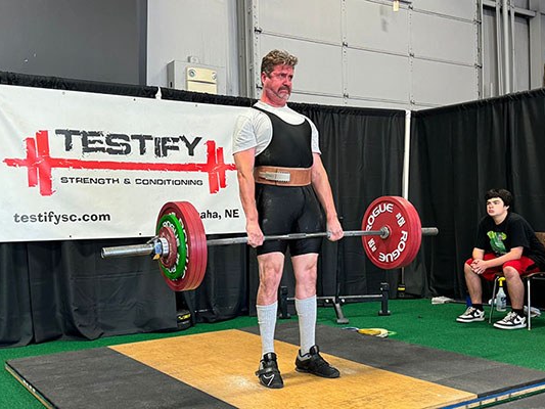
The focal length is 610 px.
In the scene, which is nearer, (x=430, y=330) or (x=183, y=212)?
(x=183, y=212)

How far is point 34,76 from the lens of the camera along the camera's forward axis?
13.3 ft

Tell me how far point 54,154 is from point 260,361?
2106 mm

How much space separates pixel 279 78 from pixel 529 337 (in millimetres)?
2396

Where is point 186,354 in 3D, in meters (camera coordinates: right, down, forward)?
(-0.48, 0.83, 3.36)

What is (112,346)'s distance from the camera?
3.63 m

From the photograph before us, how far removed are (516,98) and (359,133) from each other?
4.57 feet

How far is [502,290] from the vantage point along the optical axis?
4.77m

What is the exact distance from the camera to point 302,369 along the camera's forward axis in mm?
2889

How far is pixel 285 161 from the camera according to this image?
109 inches

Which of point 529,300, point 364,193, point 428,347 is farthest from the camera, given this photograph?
point 364,193

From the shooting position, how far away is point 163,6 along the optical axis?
550 centimetres

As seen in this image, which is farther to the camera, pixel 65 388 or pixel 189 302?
pixel 189 302

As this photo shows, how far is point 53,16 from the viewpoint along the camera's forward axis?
4505mm

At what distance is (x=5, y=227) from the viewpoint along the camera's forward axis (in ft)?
12.8

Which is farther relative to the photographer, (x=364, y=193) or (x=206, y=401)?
(x=364, y=193)

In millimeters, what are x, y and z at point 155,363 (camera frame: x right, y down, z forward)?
(-608, 829, 3158)

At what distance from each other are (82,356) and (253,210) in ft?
4.68

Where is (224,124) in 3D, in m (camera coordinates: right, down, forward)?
(-0.38, -0.63, 4.76)

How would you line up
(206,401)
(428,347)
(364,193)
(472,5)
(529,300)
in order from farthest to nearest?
(472,5) > (364,193) > (529,300) > (428,347) > (206,401)

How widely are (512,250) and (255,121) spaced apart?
2.40 m

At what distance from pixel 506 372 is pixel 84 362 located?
6.92 feet

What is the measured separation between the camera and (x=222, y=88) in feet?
18.6
